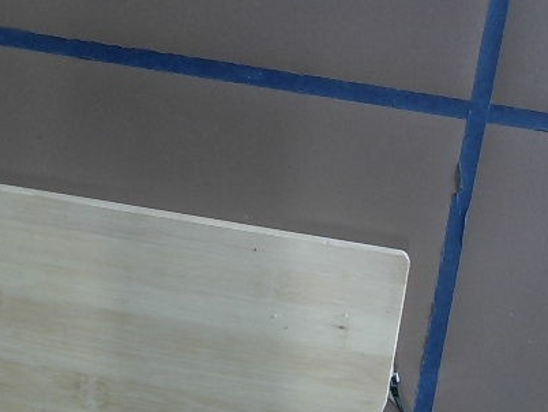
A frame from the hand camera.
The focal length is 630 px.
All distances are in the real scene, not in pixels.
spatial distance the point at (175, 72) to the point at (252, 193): 7.7 cm
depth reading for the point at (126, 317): 34.8 cm
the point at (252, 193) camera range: 34.6 cm
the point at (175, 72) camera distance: 34.5 cm
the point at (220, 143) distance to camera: 34.5 cm
